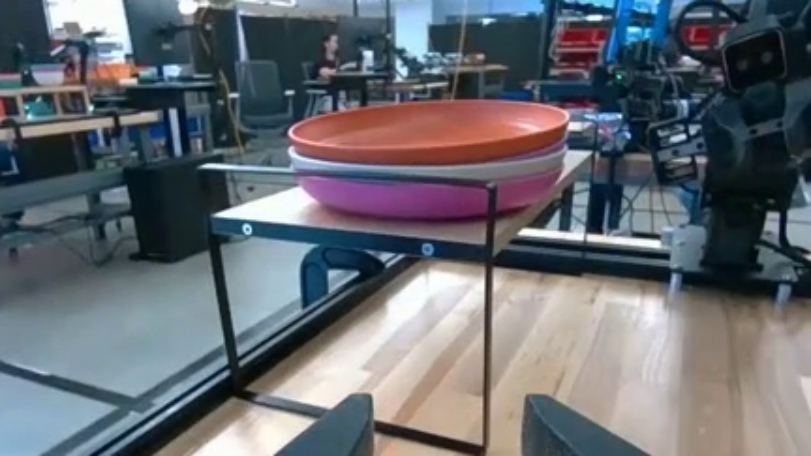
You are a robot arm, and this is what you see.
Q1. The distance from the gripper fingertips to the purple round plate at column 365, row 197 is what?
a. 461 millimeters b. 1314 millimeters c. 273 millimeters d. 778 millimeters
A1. c

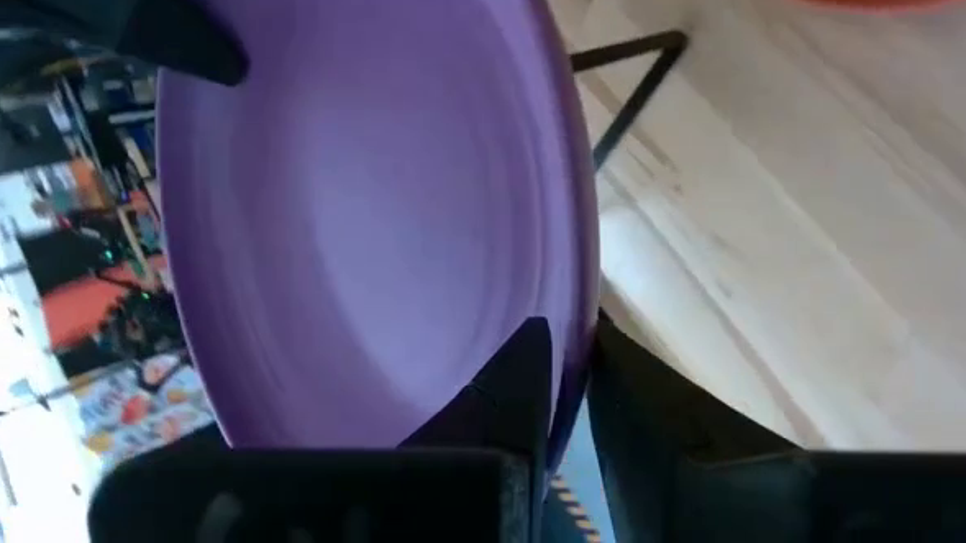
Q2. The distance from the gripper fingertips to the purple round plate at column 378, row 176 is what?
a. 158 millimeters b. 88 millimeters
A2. b

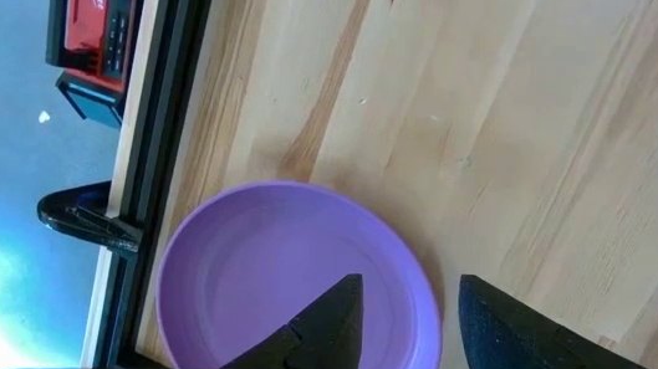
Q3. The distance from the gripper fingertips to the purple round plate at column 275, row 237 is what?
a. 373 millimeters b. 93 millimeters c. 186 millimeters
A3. c

